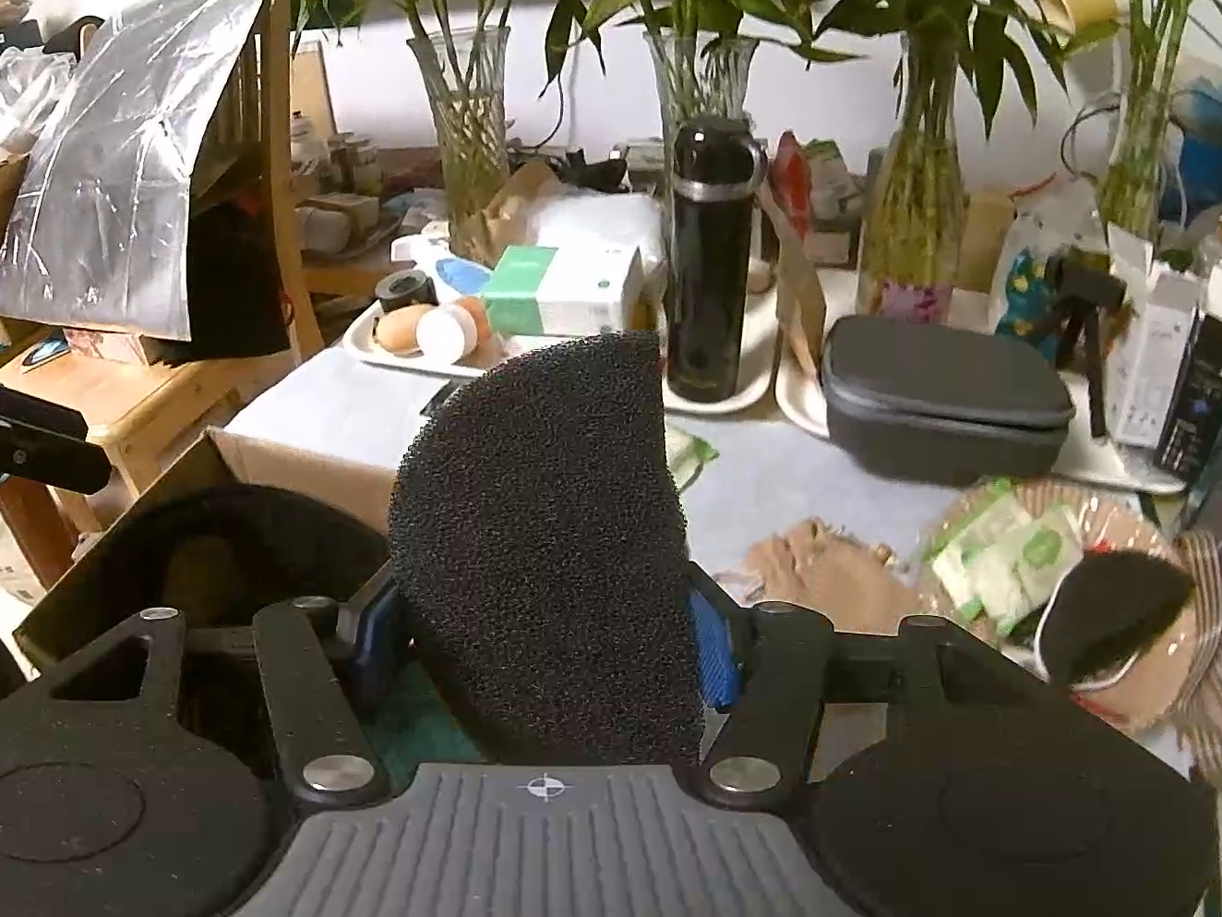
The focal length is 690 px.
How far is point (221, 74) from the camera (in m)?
0.704
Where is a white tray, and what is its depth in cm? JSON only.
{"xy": [1095, 462], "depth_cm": 47.4}
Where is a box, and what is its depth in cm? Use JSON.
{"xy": [79, 608], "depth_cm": 26.4}
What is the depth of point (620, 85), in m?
1.135
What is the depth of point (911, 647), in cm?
7.8
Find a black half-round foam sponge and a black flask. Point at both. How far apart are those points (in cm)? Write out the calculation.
Black half-round foam sponge: at (535, 512), depth ≈ 10.5 cm
Black flask: at (720, 166), depth ≈ 47.2 cm
Difference across the image ≈ 23.1 cm
Depth difference = 47.2 - 10.5 = 36.7 cm
Distance = √(difference across the image² + depth difference²) = √(23.1² + 36.7²) = 43.4 cm
